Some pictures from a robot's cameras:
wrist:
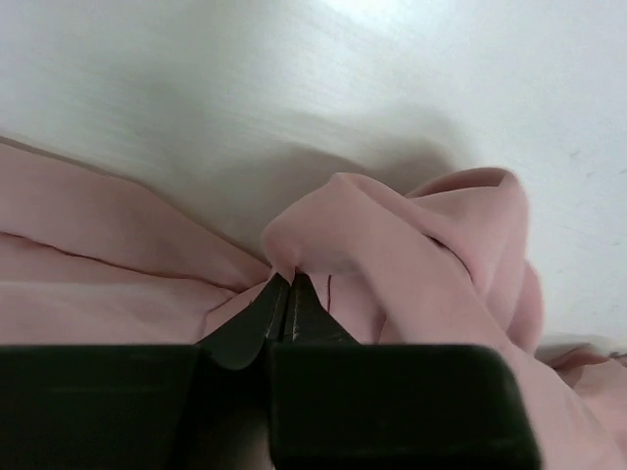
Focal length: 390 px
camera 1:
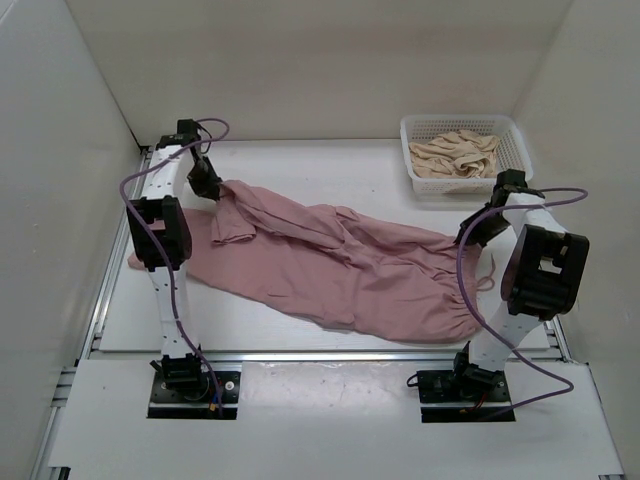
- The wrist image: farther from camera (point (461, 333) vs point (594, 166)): point (594, 166)
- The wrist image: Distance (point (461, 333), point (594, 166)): 14 cm
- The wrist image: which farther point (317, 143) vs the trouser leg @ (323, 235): point (317, 143)
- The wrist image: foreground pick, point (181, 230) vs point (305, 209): point (305, 209)
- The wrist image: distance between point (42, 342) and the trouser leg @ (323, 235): 14 cm
